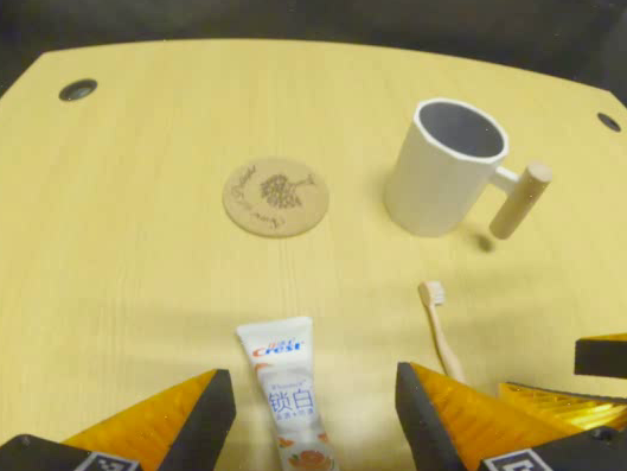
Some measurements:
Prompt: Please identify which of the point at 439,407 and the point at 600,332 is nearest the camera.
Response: the point at 439,407

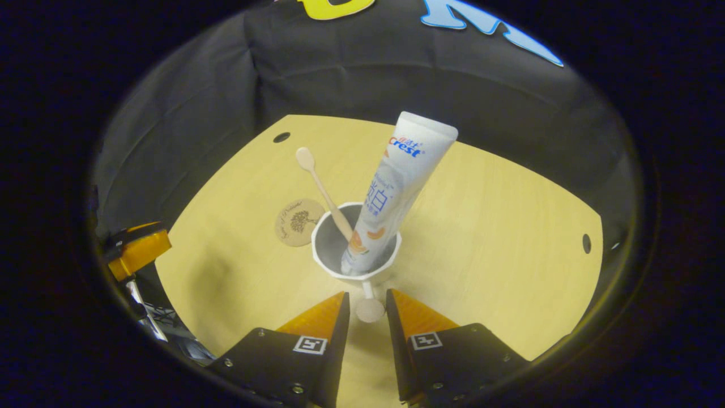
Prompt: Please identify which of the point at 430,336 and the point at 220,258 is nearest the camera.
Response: the point at 430,336

